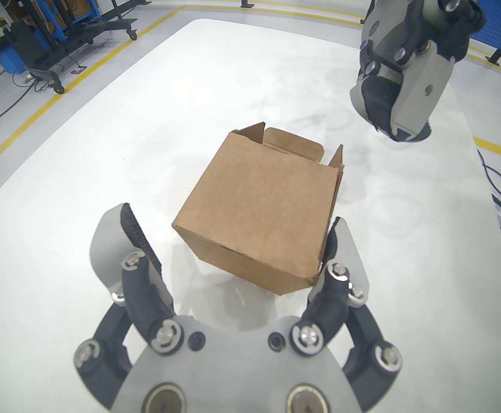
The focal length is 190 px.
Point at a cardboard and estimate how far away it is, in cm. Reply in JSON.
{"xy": [256, 214], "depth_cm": 10.6}
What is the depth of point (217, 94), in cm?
28.9
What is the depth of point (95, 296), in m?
0.155
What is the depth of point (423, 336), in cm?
14.6
